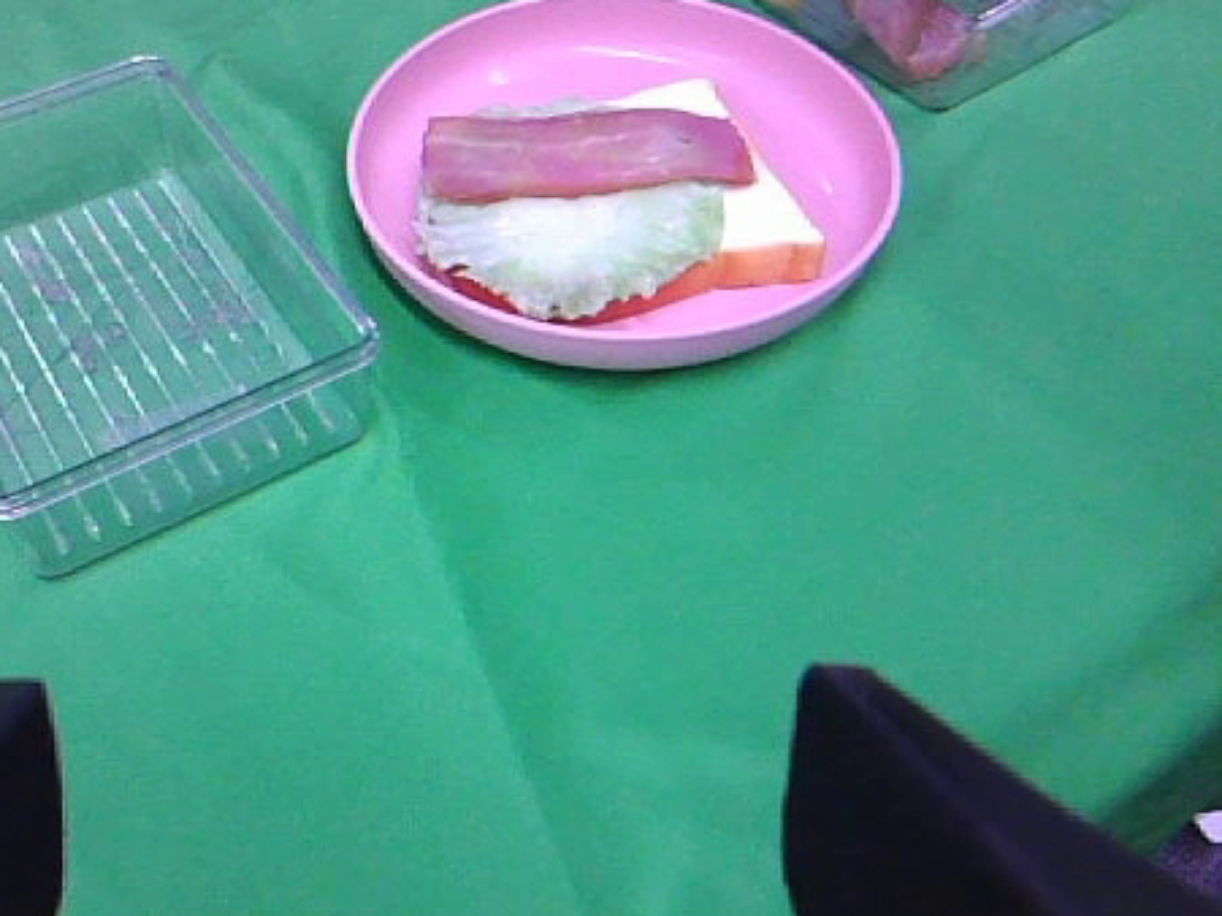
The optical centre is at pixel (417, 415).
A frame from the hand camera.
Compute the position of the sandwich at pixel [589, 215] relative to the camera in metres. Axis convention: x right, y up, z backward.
(0.064, 0.074, -0.497)
